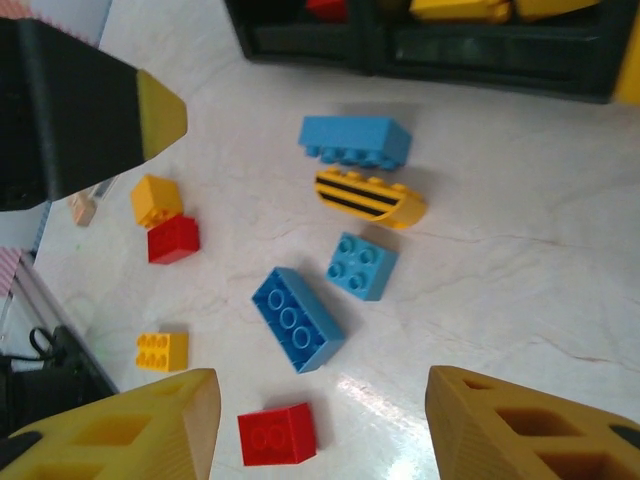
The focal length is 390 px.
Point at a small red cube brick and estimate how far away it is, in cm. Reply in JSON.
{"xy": [276, 434], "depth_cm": 24.7}
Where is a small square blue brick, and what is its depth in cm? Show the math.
Pixel: (362, 265)
Edge pixels: (332, 257), (387, 279)
Apparent size = √((387 - 332)² + (279 - 257)²) = 59 px
Physical size ≈ 3.6 cm
Distance from the camera = focal length × physical size / apparent size = 390 × 3.6 / 59 = 23.8 cm
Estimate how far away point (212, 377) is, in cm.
8.8
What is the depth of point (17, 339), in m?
0.590
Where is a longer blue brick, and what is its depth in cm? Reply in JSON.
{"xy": [298, 319], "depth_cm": 24.8}
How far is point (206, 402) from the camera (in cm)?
8.3
